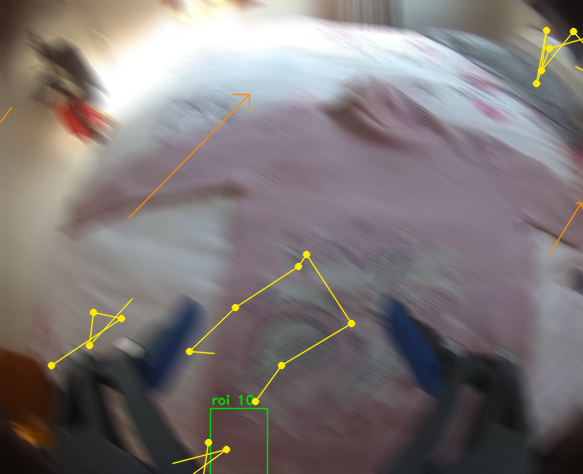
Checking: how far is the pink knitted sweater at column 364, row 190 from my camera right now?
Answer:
about 27.5 cm
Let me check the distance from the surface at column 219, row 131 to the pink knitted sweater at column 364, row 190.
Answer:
about 25.1 cm
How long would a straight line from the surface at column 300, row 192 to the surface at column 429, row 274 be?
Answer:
about 18.6 cm
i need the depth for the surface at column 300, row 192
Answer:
about 28.1 cm
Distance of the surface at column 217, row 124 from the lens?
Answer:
about 33.6 cm
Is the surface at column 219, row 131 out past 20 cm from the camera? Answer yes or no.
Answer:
yes
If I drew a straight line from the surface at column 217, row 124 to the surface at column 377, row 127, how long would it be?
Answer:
about 26.7 cm
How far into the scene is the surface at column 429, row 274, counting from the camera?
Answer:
about 21.5 cm
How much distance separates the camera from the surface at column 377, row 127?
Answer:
about 30.0 cm
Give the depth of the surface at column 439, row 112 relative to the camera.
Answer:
about 30.9 cm
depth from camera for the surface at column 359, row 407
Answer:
about 17.7 cm
